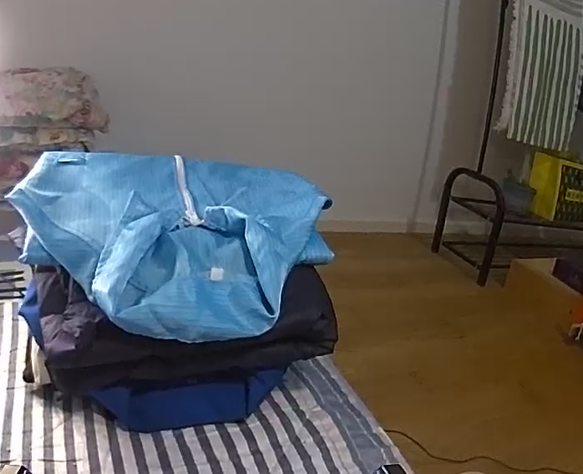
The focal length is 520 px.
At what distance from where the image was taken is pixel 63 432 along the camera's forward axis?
1.412 feet

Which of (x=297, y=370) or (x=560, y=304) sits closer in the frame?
(x=297, y=370)

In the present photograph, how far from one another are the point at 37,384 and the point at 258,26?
5.058 feet

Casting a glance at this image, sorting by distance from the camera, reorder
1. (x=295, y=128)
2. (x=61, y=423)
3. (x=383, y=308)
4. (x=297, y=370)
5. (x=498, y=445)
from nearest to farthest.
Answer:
(x=61, y=423), (x=297, y=370), (x=498, y=445), (x=383, y=308), (x=295, y=128)

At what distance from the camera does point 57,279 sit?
0.465 meters

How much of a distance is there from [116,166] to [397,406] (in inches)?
30.10

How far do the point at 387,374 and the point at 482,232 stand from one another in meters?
1.341

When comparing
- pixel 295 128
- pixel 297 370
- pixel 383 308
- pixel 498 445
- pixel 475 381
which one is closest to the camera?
pixel 297 370

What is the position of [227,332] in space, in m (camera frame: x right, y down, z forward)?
(-0.052, 0.078, 0.415)

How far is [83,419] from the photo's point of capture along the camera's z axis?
455 millimetres

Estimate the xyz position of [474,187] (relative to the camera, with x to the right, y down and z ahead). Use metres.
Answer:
(0.762, -0.224, 2.032)

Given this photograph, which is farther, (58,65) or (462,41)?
(462,41)

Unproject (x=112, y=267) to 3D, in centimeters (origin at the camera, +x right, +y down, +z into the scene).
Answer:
(-15.1, 2.3, 41.4)

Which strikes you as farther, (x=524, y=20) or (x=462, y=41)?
(x=462, y=41)

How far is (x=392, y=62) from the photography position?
1.978 m

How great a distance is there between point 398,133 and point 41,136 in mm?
1439

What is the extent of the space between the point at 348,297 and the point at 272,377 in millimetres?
1041

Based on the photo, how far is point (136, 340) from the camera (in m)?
0.413

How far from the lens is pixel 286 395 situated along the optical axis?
52.8 centimetres

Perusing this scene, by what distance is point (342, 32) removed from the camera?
1855 mm

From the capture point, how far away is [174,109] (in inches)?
66.99

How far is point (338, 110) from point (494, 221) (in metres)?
0.710

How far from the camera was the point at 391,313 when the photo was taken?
1.443 m
